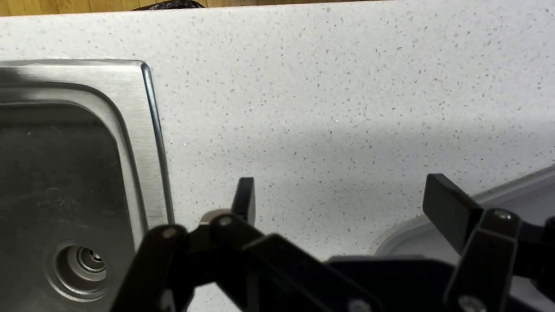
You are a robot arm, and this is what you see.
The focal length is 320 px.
> What's the distance to the sink at column 140, row 129 from the camera position (millimetres)?
316
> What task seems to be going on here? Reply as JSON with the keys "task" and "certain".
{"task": "moving the open gripper over a kitchen surface, perhaps to pick something up", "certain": false}
> depth of the spot at column 146, row 69
In millimetres, please.
300
> So how far is the spot at column 315, row 210 from the sink at column 140, row 129 (millimetres)?
196
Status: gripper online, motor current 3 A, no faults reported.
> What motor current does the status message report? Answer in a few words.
3 A
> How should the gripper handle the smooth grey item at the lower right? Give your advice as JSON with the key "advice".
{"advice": "Grip it gently by its raised rim and lift it slowly so it stays level."}
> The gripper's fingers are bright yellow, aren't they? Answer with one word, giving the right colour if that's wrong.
Black
